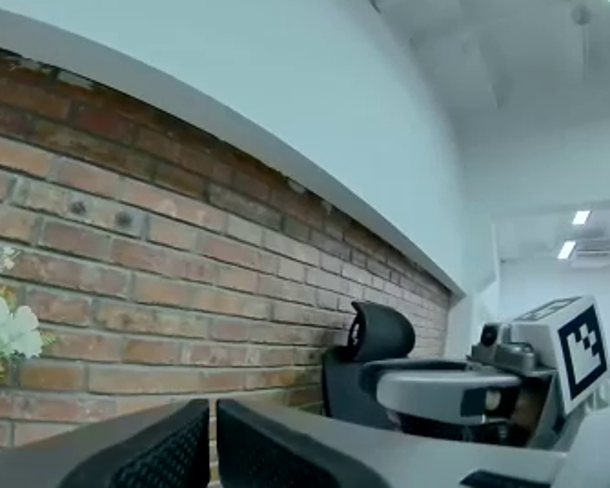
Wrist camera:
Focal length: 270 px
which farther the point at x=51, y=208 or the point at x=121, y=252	The point at x=121, y=252.
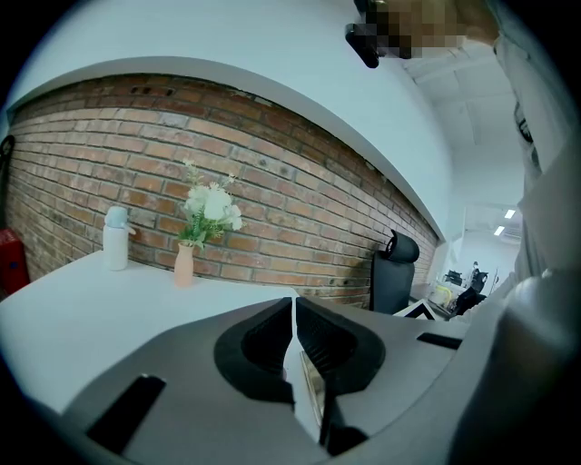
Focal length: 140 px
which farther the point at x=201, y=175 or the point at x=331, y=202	The point at x=331, y=202.
